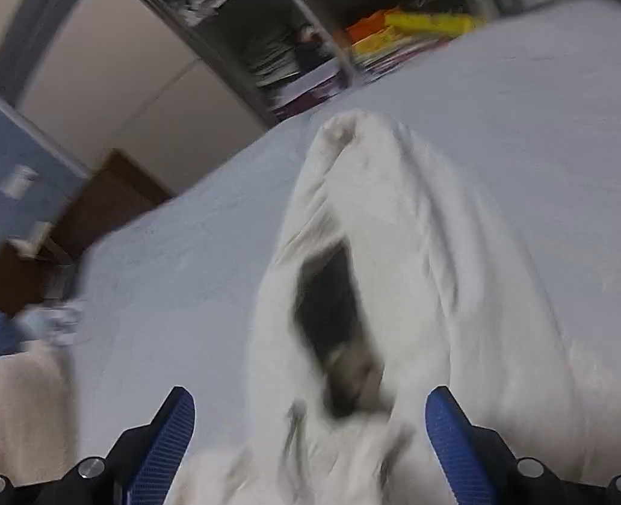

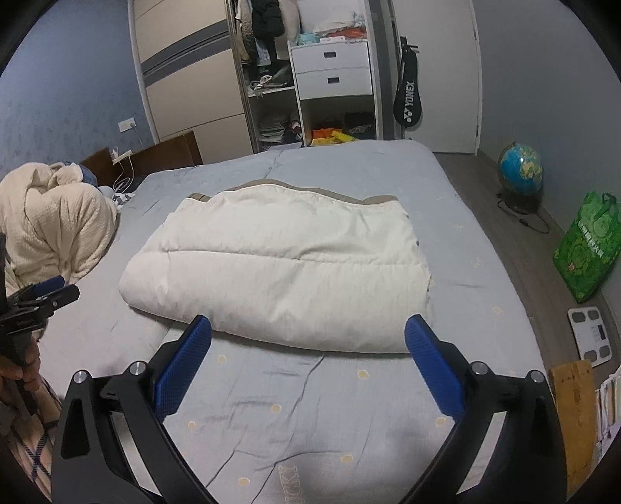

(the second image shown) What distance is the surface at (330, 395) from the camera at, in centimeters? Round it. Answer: Approx. 24 centimetres
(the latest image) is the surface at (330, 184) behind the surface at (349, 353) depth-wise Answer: Yes
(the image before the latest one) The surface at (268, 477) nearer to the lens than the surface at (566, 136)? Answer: Yes
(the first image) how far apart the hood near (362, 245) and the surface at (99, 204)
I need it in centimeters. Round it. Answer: Approx. 103 centimetres
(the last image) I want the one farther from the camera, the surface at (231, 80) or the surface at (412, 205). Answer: The surface at (231, 80)
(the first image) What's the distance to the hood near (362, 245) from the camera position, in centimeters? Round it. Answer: Approx. 22 centimetres
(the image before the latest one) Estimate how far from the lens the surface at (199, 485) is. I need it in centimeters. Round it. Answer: Approx. 30 centimetres
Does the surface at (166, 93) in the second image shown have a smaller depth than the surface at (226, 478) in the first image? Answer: No
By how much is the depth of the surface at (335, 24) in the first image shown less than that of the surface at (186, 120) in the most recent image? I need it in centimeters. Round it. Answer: 27 centimetres
